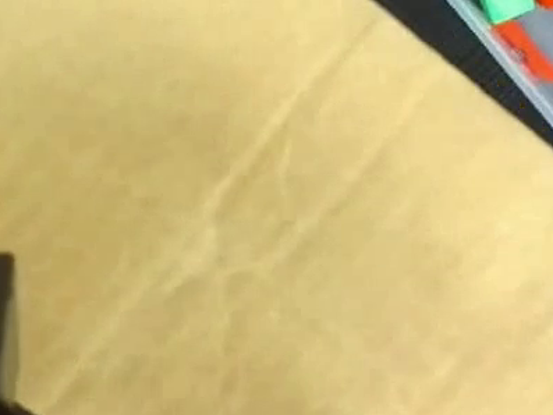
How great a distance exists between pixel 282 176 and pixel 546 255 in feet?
0.20

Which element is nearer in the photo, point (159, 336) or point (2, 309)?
point (2, 309)

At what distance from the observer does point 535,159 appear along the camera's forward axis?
0.23 metres

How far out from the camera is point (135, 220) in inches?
8.37

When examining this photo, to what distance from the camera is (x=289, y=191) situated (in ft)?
0.72

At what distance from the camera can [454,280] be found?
0.23 meters

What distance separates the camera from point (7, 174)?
0.20 m

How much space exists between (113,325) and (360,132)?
66mm

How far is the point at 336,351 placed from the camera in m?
0.23

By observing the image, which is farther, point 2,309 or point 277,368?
point 277,368

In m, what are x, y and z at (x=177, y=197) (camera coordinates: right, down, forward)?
(-0.021, -0.002, 0.214)

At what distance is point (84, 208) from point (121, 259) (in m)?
0.01

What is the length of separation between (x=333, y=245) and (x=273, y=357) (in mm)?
28

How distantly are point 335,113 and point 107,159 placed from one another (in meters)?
0.05

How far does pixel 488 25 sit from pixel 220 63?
3.795 feet

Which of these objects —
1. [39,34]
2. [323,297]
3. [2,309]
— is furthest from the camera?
[323,297]

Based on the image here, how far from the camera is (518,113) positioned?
1472mm

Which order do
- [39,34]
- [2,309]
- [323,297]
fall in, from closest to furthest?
[2,309] → [39,34] → [323,297]

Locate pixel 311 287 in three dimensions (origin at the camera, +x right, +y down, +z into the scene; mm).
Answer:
(7, 17, 225)

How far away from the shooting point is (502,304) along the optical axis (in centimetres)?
23.7

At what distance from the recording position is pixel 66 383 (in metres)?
0.22

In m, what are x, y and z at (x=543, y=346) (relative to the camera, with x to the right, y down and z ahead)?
(0.058, 0.031, 0.241)
